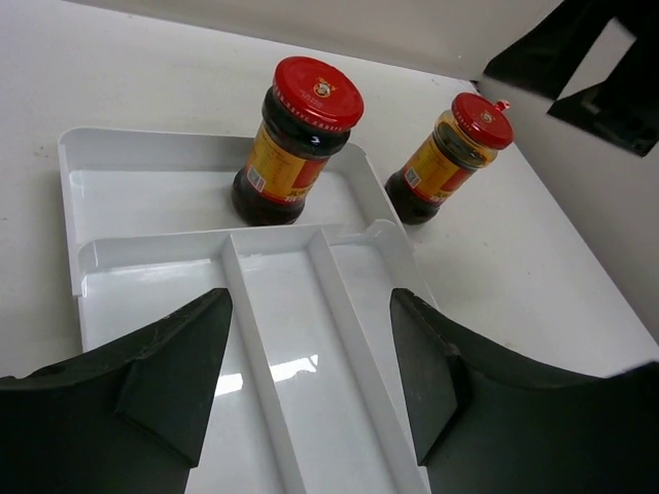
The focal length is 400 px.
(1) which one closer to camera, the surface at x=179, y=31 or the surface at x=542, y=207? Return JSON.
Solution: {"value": "surface at x=179, y=31"}
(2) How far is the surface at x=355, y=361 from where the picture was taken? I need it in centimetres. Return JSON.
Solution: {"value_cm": 31.6}
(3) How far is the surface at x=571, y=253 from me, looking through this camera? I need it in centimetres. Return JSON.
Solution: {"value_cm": 56.9}
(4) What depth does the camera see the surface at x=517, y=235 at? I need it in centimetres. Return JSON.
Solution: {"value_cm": 53.3}
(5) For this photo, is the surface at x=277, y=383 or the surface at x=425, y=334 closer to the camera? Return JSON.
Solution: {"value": "surface at x=425, y=334"}
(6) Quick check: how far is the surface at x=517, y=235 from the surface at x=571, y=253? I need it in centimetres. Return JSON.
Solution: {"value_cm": 10.7}
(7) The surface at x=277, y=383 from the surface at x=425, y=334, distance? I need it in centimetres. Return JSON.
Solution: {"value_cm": 21.1}
